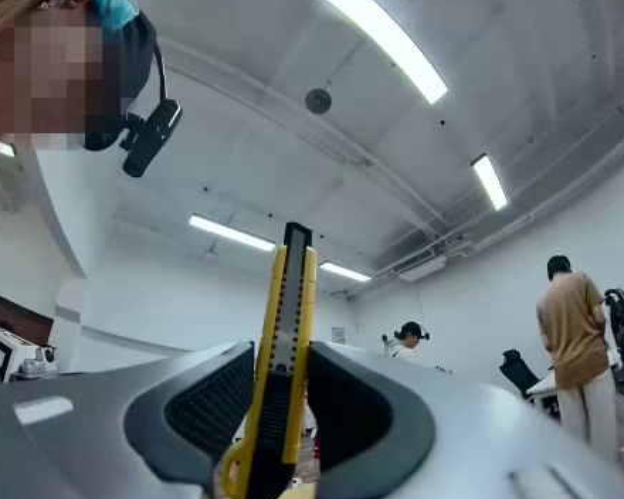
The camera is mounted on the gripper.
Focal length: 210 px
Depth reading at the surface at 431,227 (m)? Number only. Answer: 3.4
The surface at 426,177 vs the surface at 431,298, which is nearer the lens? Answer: surface at 426,177
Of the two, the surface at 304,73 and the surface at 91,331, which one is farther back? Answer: surface at 91,331
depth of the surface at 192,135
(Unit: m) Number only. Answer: 1.9
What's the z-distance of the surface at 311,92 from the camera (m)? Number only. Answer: 1.2
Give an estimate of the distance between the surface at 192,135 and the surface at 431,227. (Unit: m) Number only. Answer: 3.7
